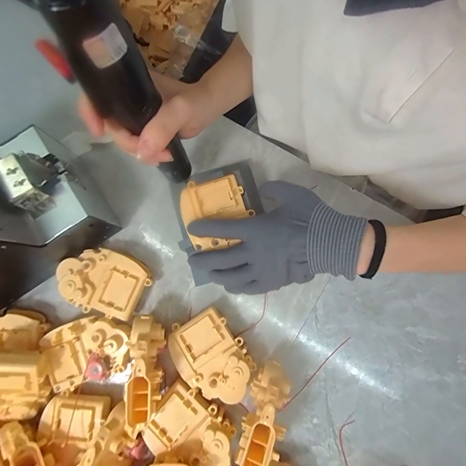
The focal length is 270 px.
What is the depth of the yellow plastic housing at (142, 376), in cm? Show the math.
Endpoints: (144, 315), (134, 438)
Physical size: about 12.8 cm
Size in the image = sqrt((144 - 134)^2 + (438 - 315)^2) = 123 px
Depth = focal length * physical size / size in the image = 270 * 12.8 / 123 = 28.1 cm
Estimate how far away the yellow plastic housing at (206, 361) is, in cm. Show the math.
Endpoints: (193, 318), (235, 404)
Physical size: about 10.9 cm
Size in the image = sqrt((235 - 193)^2 + (404 - 318)^2) = 96 px
Depth = focal length * physical size / size in the image = 270 * 10.9 / 96 = 30.7 cm
